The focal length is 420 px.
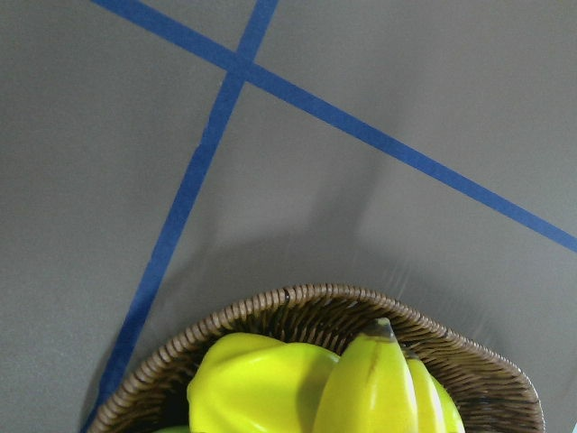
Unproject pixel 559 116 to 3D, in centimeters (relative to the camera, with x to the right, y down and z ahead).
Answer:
(19.4, -7.0, 29.6)

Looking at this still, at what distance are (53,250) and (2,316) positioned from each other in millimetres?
39

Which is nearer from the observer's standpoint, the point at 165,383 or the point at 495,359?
the point at 165,383

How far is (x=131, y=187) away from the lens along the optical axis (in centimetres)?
20.5

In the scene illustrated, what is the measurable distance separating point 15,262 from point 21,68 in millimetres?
88

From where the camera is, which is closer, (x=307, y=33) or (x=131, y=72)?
(x=131, y=72)

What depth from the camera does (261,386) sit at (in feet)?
0.580

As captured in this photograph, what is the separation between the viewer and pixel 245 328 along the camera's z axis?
0.208 m

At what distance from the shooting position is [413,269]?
0.905 feet

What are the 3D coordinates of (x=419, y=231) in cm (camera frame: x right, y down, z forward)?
(8.6, 1.1, 27.2)

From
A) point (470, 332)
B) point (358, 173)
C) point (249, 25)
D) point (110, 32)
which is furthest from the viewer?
point (470, 332)

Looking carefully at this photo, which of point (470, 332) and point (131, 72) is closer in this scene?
point (131, 72)

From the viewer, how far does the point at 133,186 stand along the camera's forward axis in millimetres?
205

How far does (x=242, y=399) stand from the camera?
172 millimetres

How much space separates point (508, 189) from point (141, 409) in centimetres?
26.8

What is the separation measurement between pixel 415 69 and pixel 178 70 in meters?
0.138

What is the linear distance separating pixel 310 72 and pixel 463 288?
0.607 feet

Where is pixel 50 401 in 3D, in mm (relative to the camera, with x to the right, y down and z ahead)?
(-121, 95, 210)

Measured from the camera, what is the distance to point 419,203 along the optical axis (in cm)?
26.8

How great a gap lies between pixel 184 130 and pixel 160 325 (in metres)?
0.104

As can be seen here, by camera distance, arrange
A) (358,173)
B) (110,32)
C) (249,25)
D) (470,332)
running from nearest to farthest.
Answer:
(110,32), (249,25), (358,173), (470,332)

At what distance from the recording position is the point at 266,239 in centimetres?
23.5

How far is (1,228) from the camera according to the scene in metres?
0.188
